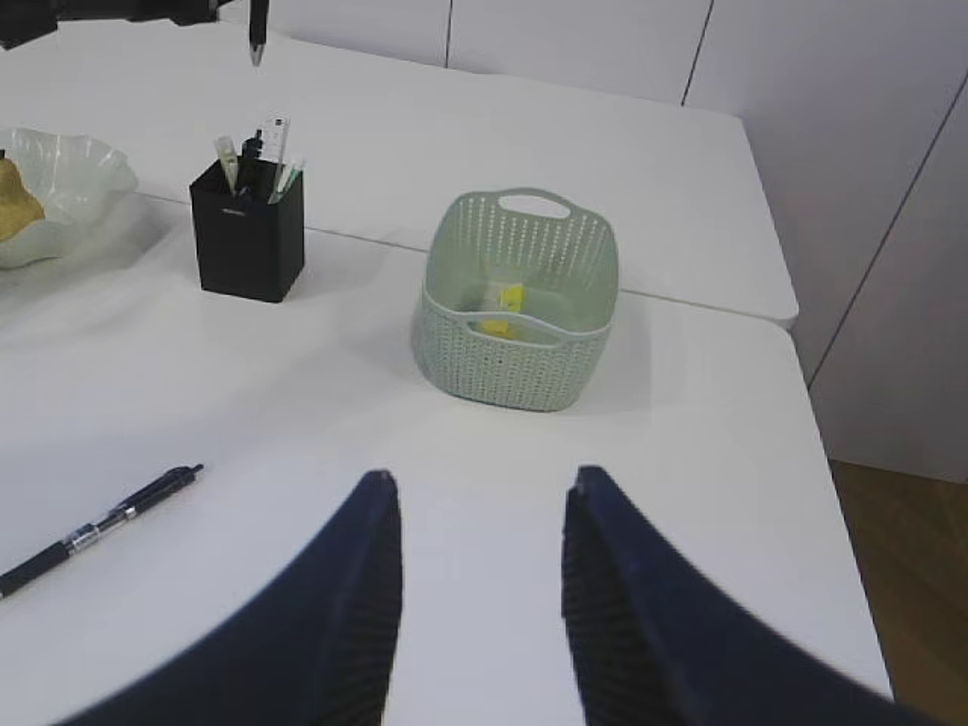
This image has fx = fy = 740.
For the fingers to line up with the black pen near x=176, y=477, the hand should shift 19.6 cm to the left.
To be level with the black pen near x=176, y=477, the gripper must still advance 31.8 cm.
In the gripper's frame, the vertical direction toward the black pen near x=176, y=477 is down.
